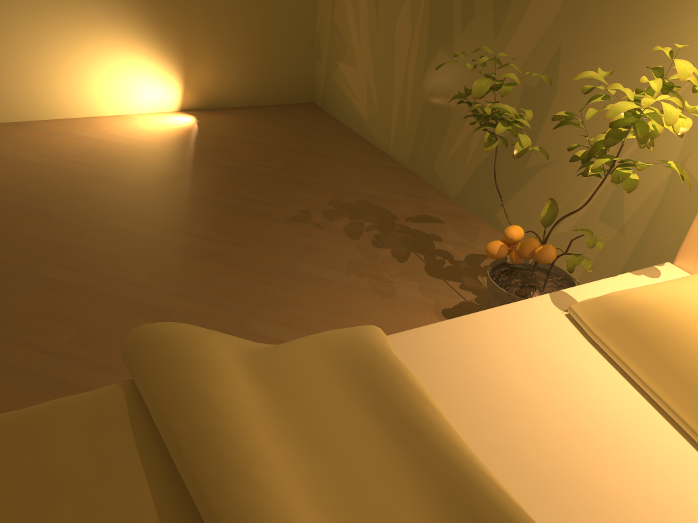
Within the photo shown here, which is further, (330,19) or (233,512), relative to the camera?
(330,19)

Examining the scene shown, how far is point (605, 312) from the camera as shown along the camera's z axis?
4.24ft

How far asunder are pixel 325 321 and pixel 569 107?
3.76ft

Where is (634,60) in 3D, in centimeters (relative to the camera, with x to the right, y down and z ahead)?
(89, -63, 188)

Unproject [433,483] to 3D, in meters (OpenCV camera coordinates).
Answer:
(0.12, 0.33, 0.89)

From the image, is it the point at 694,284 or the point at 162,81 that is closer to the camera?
the point at 694,284

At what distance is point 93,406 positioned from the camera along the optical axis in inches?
38.7

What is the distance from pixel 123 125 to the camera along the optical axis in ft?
11.1

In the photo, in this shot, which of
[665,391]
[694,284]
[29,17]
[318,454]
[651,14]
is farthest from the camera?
[29,17]

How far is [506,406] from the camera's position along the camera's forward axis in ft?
3.66

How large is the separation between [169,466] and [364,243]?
1.60m

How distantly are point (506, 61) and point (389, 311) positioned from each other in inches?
44.5

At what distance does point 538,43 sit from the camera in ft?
7.27

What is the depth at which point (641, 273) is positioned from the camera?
5.21ft

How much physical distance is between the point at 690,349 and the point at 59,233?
82.9 inches

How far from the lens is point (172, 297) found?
6.54ft

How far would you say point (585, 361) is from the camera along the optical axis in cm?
125

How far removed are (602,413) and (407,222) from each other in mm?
1569

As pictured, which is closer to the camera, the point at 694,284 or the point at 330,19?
the point at 694,284

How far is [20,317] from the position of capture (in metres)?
1.84

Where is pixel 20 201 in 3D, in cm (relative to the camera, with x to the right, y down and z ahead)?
(-135, -25, 249)

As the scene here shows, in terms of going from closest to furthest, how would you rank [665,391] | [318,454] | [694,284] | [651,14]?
[318,454], [665,391], [694,284], [651,14]

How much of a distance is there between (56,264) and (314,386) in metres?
1.43
